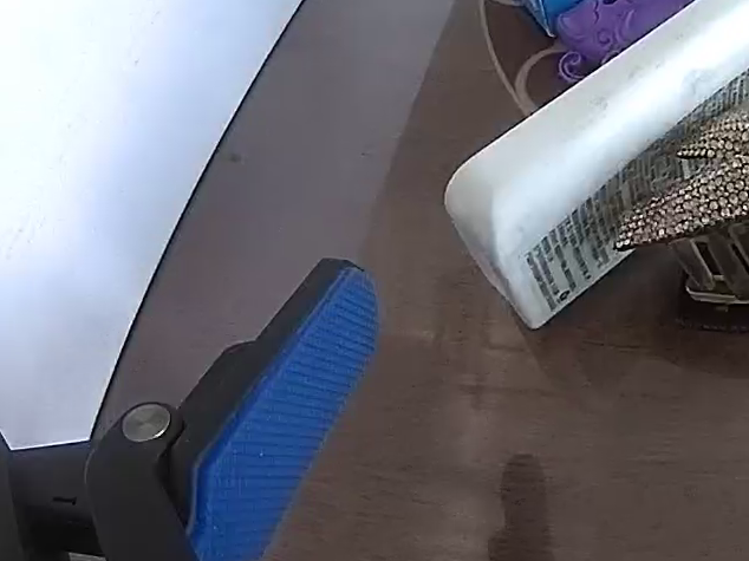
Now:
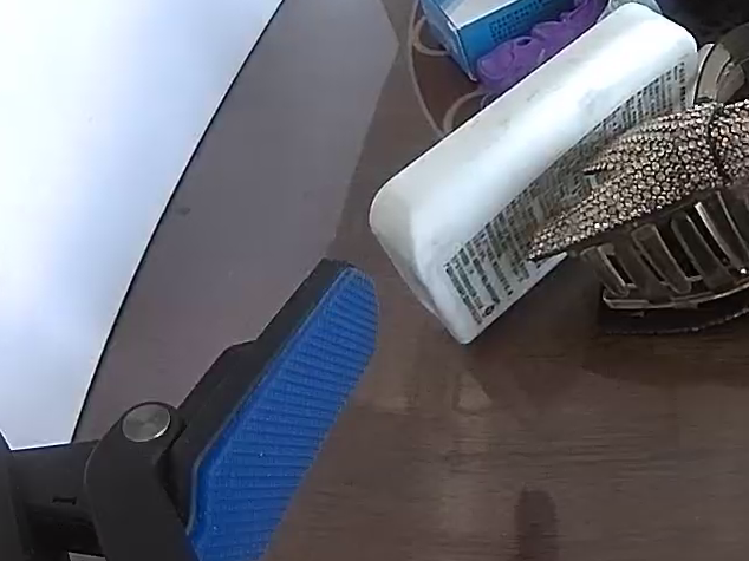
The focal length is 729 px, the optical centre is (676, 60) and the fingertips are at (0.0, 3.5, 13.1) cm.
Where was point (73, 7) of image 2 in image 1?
out of view
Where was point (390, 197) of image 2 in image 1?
[472, 177]
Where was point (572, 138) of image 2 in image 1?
[671, 120]
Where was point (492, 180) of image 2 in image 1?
[584, 163]
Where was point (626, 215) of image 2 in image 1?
[730, 212]
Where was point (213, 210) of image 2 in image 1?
[263, 159]
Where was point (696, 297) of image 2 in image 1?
out of view
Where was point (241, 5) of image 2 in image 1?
out of view
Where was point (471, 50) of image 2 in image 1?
[551, 5]
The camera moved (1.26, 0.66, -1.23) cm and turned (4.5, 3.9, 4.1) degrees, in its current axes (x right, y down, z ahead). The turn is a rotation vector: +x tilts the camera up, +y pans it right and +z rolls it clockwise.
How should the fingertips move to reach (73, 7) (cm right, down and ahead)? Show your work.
Same point in image 1: out of view, so can't triangulate
Depth by eye ≈ 16.4 cm
Right of the camera ≈ -18.2 cm
Down from the camera ≈ -1.6 cm
Offset = (right, down, depth) - fingertips = (-18.2, -1.6, 16.4) - (0.0, 3.5, 13.1) = (-18.2, -5.1, 3.3) cm
Between the fingers? no
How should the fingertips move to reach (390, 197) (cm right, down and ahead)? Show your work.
Same point in image 1: (472, 177)
Lens distortion: too large to triangulate
Depth by eye ≈ 13.1 cm
Right of the camera ≈ -5.5 cm
Down from the camera ≈ 2.6 cm
Offset = (right, down, depth) - fingertips = (-5.5, 2.6, 13.1) - (0.0, 3.5, 13.1) = (-5.5, -0.9, 0.0) cm
Between the fingers? no
